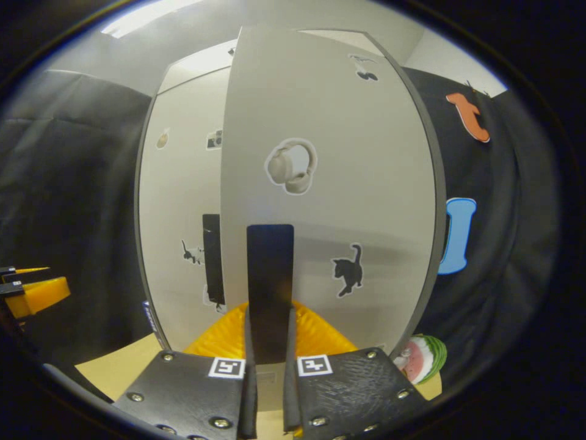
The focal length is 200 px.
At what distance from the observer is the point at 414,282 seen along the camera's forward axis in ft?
0.671

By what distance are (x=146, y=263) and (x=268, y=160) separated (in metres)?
0.342

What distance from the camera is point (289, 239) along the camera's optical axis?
0.132 meters

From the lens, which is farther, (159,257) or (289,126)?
(159,257)

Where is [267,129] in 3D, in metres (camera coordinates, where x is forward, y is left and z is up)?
(0.175, 0.023, 0.103)

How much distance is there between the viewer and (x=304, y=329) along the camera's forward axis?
0.348 ft

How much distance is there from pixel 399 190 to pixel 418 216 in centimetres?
4.4

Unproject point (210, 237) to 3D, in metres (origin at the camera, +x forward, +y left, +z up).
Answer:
(0.244, 0.110, -0.026)

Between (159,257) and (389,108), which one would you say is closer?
(389,108)

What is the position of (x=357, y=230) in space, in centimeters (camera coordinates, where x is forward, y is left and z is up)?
(19.3, -6.7, -1.2)

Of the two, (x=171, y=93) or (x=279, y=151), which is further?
(x=171, y=93)

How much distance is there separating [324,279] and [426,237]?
0.144m

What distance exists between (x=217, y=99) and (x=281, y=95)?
153 millimetres

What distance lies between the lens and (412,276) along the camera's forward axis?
204 millimetres

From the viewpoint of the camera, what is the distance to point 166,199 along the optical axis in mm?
276

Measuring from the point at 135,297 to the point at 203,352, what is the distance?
2.743ft

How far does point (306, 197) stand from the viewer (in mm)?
184

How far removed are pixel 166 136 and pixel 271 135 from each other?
0.242 m

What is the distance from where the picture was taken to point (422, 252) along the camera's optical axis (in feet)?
0.669

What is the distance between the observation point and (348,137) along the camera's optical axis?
0.605 ft

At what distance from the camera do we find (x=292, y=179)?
181 mm
